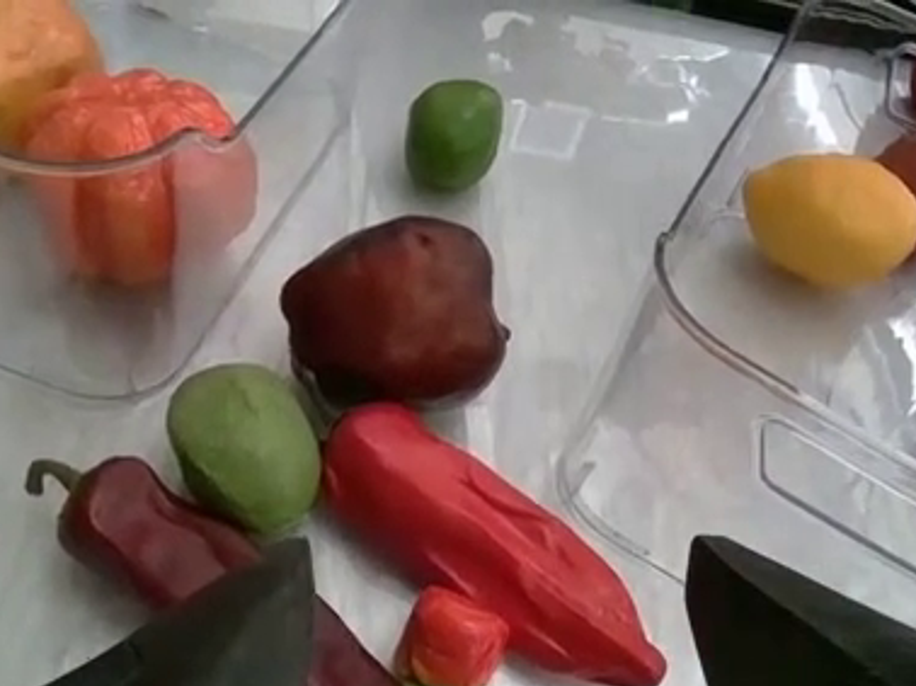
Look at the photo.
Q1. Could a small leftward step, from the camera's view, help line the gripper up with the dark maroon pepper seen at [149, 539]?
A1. yes

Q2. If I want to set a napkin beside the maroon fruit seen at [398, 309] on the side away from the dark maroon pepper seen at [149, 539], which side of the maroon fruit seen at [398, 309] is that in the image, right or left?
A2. right

